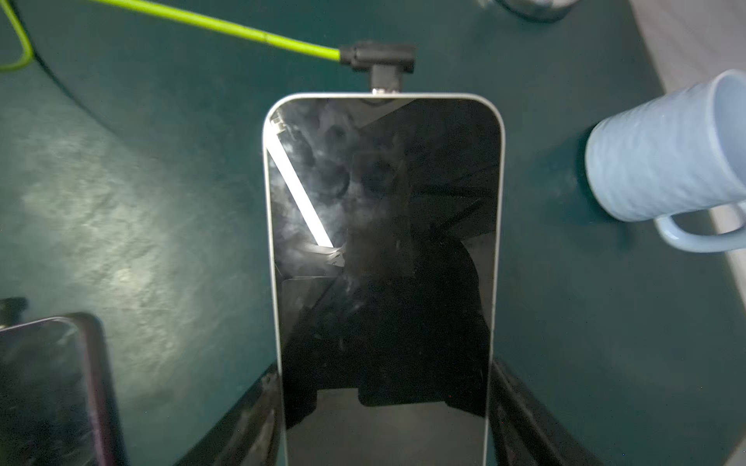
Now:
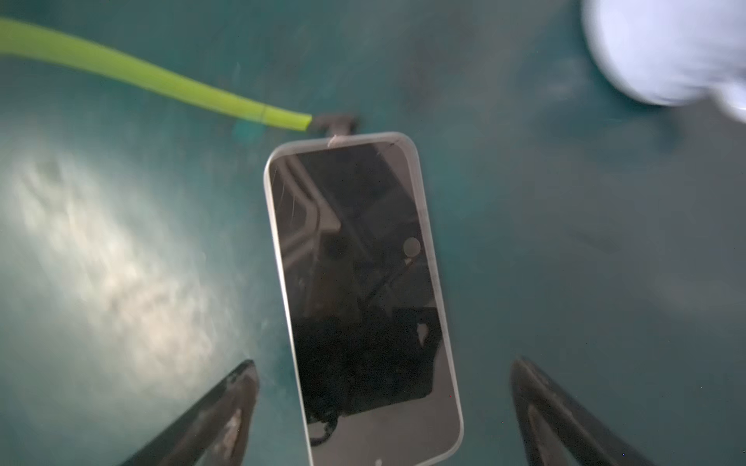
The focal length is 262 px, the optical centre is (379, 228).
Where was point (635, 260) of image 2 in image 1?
[592, 321]
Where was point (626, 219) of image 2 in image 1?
[590, 291]
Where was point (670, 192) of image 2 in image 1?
[620, 279]
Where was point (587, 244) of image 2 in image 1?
[563, 302]
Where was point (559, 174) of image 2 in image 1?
[552, 250]
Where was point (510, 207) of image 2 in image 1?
[518, 264]
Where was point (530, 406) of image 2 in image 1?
on the gripper
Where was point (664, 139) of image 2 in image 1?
[621, 242]
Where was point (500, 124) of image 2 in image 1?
[520, 208]
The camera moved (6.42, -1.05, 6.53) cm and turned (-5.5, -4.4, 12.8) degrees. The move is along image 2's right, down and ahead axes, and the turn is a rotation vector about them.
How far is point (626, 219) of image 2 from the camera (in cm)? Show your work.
In image 1: (590, 291)
Lens distortion: small
Corrected for the turn = (590, 291) rotated by (5.5, 4.4, -12.8) degrees = (630, 215)
Disparity in x = 630 − 626 = 4 px, too small to triangulate
Depth by eye ≈ 18.1 cm
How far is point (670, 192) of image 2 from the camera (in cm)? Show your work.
In image 1: (620, 279)
Lens distortion: small
Corrected for the turn = (620, 279) rotated by (5.5, 4.4, -12.8) degrees = (662, 196)
Disparity in x = 662 − 670 = -8 px, too small to triangulate
Depth by eye ≈ 19.1 cm
